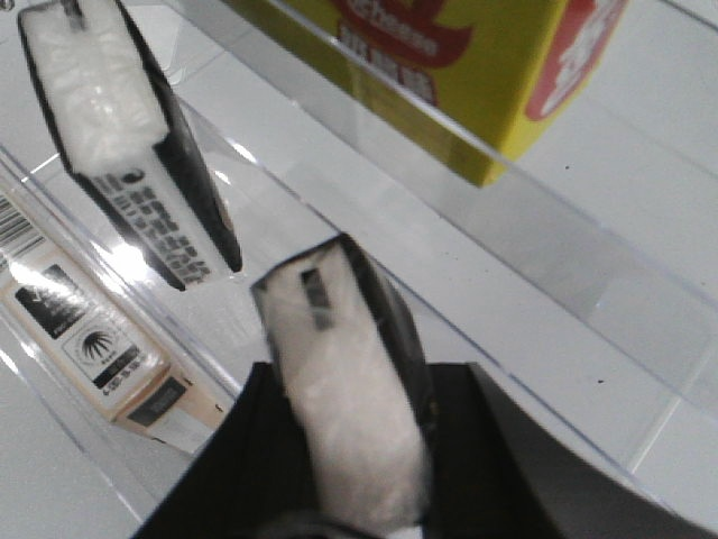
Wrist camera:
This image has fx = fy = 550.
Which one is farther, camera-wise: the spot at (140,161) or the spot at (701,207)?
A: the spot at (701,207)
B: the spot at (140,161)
A: the spot at (701,207)
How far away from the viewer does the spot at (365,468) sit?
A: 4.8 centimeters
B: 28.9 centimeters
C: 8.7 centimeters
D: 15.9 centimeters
C: 8.7 centimeters
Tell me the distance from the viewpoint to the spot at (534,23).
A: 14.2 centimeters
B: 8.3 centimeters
B: 8.3 centimeters
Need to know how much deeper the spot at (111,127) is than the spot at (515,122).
2.0 centimeters
